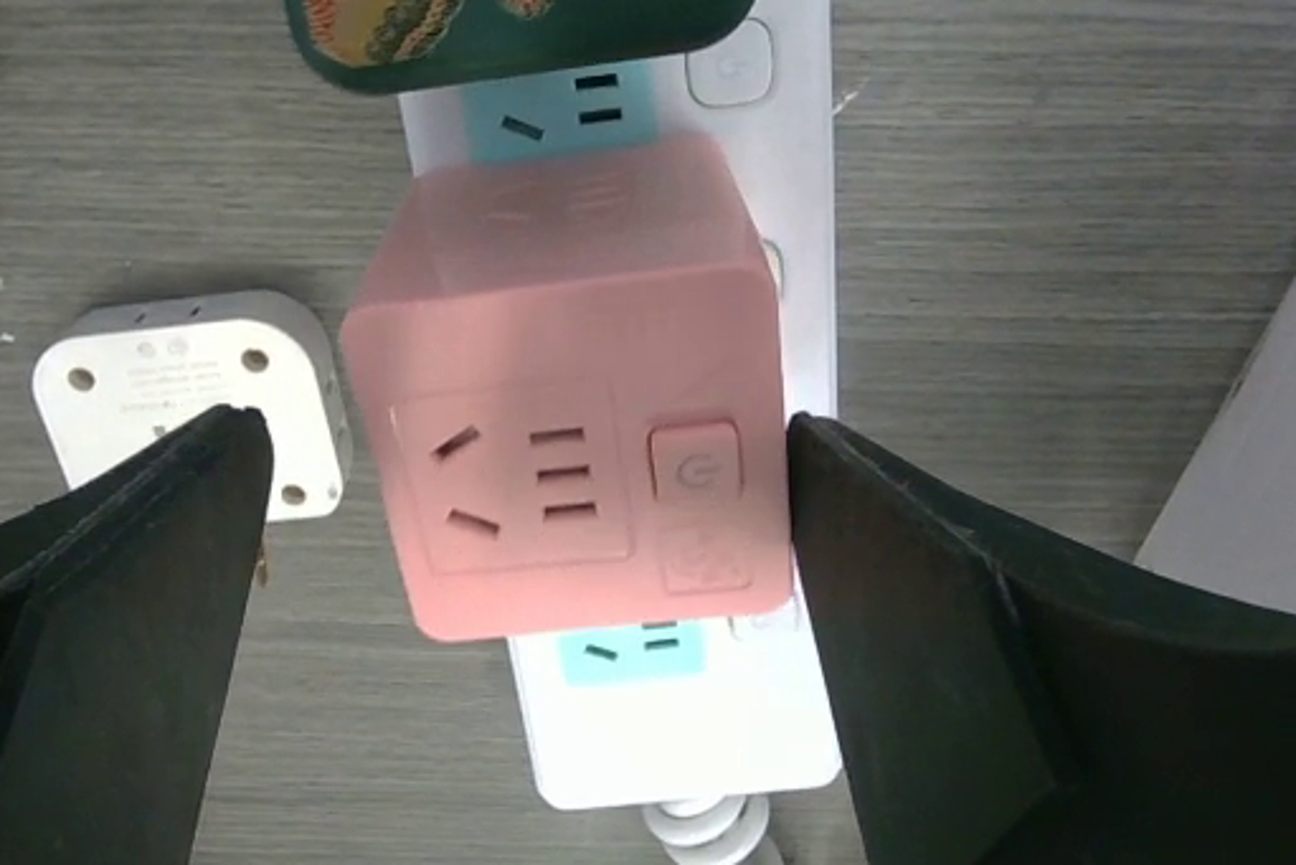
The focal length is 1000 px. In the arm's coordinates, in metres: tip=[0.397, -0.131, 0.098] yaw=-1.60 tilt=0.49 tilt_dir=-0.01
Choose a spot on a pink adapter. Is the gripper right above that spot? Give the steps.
Pink adapter: at (564, 351)
Where the gripper would land: (525, 429)
Gap right in the picture ≈ 0.004 m
Gap up in the picture ≈ 0.018 m
Picture right, in the arm's axes = (cos(yaw), sin(yaw)) = (cos(-1.60), sin(-1.60)) = (-0.029, -1.000)
Picture up, in the arm's axes = (-sin(yaw), cos(yaw)) = (1.000, -0.029)
Move = gap right · picture right + gap up · picture up = 0.004 · (-0.029, -1.000) + 0.018 · (1.000, -0.029) = (0.018, -0.005) m
Target = tip + move = (0.397, -0.131) + (0.018, -0.005) = (0.415, -0.136) m
Length of the move = √(0.018² + (-0.005)²) = 0.019 m
Lined up (within 0.02 m)? 0.019 < 0.02, so yes
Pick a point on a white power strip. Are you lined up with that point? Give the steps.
White power strip: at (716, 708)
Where the gripper would land: (525, 429)
Gap right in the picture ≈ 0.045 m
Gap up in the picture ≈ -0.107 m
Picture right, in the arm's axes = (cos(yaw), sin(yaw)) = (cos(-1.60), sin(-1.60)) = (-0.029, -1.000)
Picture up, in the arm's axes = (-sin(yaw), cos(yaw)) = (1.000, -0.029)
Move = gap right · picture right + gap up · picture up = 0.045 · (-0.029, -1.000) + (-0.107) · (1.000, -0.029) = (-0.108, -0.042) m
Target = tip + move = (0.397, -0.131) + (-0.108, -0.042) = (0.289, -0.173) m
Length of the move = √((-0.108)² + (-0.042)²) = 0.116 m
Lined up (within 0.02 m)? 0.116 ≥ 0.02, so no
